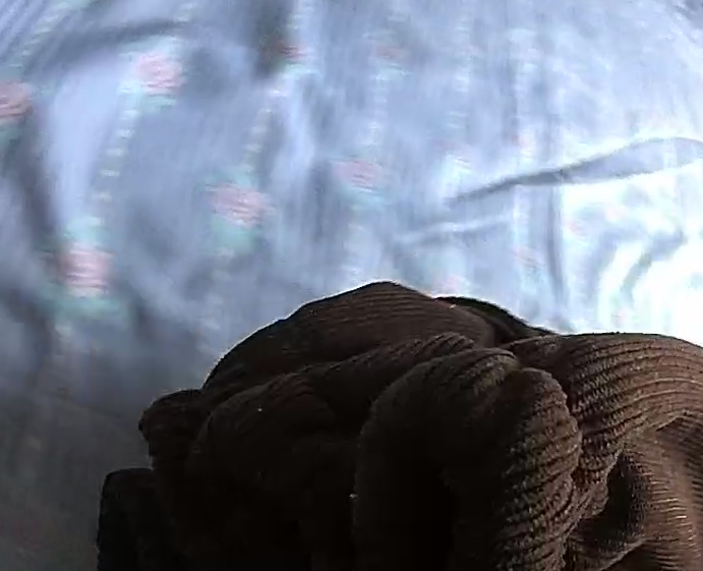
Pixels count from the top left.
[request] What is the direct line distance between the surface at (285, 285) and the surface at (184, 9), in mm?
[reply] 141
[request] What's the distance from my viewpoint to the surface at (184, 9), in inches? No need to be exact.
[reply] 10
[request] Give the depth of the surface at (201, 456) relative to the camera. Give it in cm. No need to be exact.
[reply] 10
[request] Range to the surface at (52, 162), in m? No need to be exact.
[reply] 0.21
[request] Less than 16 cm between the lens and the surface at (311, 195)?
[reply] nope
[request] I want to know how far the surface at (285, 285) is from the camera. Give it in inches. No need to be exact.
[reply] 10
